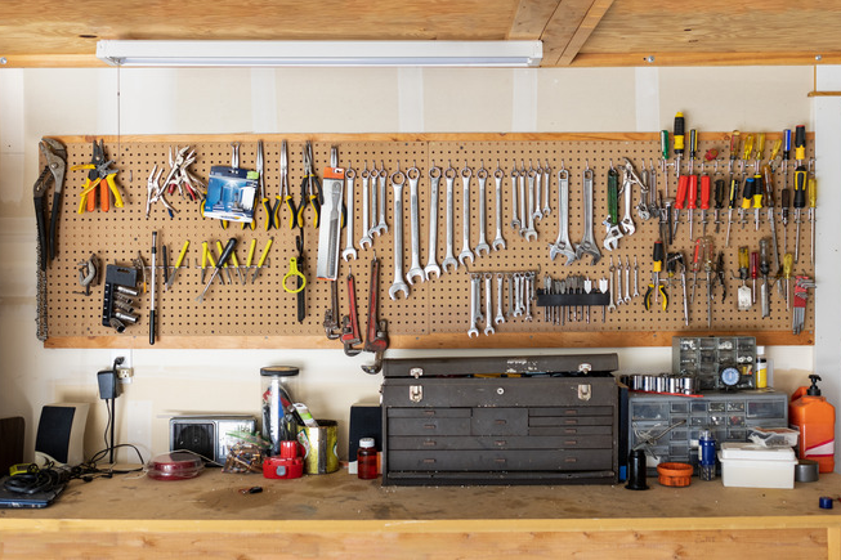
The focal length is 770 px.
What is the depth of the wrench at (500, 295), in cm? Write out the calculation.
Edges: (499, 273), (499, 324)
Actual size across the view ~ 17.2 cm
Apparent size = 324 - 273 = 51 px
Depth = focal length * actual size / apparent size = 770 * 17.2 / 51 = 259.7 cm
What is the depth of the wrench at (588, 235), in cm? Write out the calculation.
Edges: (590, 168), (590, 263)
Actual size across the view ~ 31.9 cm
Apparent size = 263 - 168 = 95 px
Depth = focal length * actual size / apparent size = 770 * 31.9 / 95 = 258.6 cm
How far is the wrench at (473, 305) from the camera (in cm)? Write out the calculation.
Edges: (473, 273), (473, 337)
Actual size across the view ~ 21.3 cm
Apparent size = 337 - 273 = 64 px
Depth = focal length * actual size / apparent size = 770 * 21.3 / 64 = 256.3 cm
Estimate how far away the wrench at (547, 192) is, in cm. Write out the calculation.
Edges: (547, 160), (547, 217)
Actual size across the view ~ 19.2 cm
Apparent size = 217 - 160 = 57 px
Depth = focal length * actual size / apparent size = 770 * 19.2 / 57 = 259.4 cm
